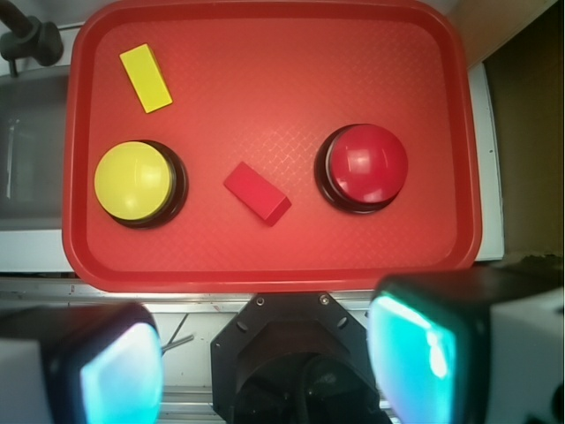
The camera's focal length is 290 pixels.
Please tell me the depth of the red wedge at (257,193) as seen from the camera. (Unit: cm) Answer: The red wedge at (257,193) sits about 27.0 cm away.
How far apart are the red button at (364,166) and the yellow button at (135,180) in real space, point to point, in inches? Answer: Approximately 7.8 in.
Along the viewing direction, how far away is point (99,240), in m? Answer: Close to 0.280 m.
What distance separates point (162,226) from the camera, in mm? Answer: 283 mm, roughly.
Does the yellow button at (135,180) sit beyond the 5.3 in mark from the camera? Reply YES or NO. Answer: YES.
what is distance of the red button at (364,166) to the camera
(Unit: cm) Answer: I'd estimate 25.5 cm.
